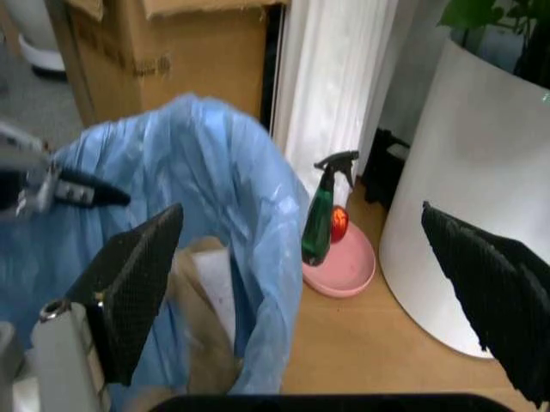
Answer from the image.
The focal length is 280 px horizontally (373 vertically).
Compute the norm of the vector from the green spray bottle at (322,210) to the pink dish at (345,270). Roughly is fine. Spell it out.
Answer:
One hundred thirty-two millimetres.
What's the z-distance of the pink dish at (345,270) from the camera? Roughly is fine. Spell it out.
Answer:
Six hundred sixty-seven millimetres.
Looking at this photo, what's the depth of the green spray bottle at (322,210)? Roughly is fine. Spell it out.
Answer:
Six hundred thirty millimetres.
